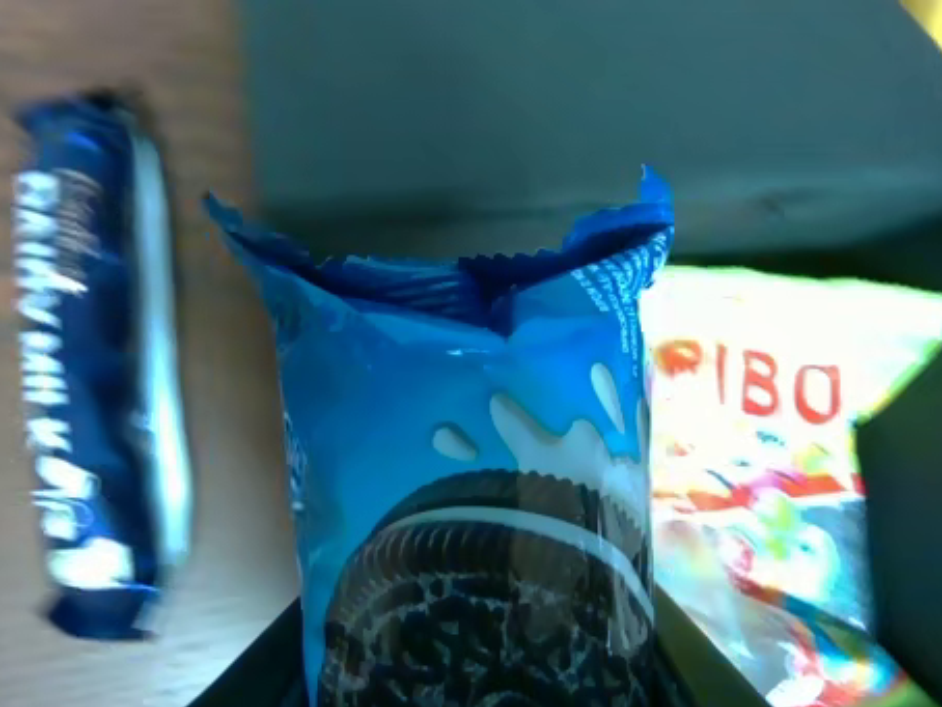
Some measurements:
Q: Would the Oreo packet at pixel (463, 361) need a longer hook than the Cadbury Dairy Milk bar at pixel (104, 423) to pull it in to the camera? Return JSON.
A: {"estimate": "no"}
Q: Between the Cadbury Dairy Milk bar and the image centre, which has the larger pixel x-coordinate, the centre or the object? Return JSON.
A: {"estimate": "the centre"}
Q: Passing an item from the spot of the Oreo packet at pixel (463, 361) to the spot of the Cadbury Dairy Milk bar, which image direction does it move: right or left? Return JSON.
A: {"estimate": "left"}
